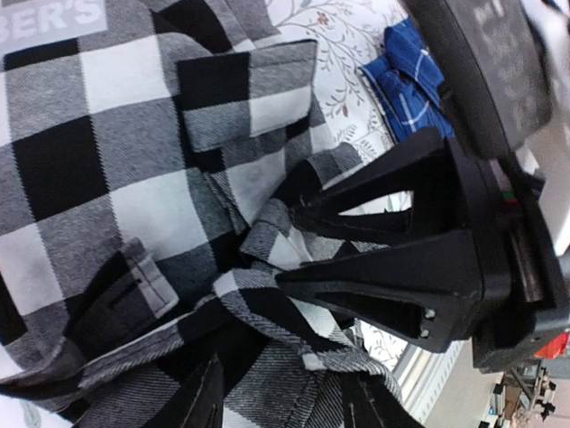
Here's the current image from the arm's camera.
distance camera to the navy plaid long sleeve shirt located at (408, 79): 27 cm
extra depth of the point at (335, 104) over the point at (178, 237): 11 cm
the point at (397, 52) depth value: 27 cm
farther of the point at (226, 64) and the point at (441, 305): the point at (226, 64)
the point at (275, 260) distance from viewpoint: 14 cm
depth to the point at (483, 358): 9 cm
